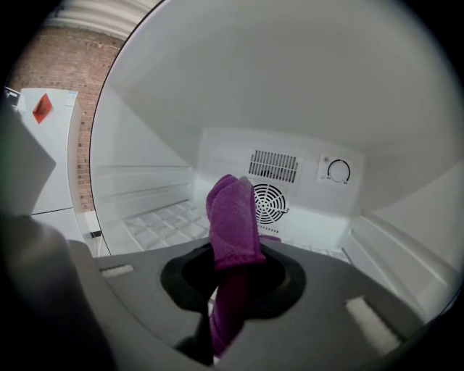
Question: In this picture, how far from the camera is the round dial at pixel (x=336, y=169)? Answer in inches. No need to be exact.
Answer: Roughly 5 in.

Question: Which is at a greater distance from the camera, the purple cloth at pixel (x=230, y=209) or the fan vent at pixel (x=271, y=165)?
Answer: The more distant is the fan vent.

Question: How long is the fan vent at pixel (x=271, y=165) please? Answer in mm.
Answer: Best guess, 83 mm.

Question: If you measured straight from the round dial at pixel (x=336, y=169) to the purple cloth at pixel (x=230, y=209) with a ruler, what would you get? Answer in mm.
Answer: It's about 178 mm.

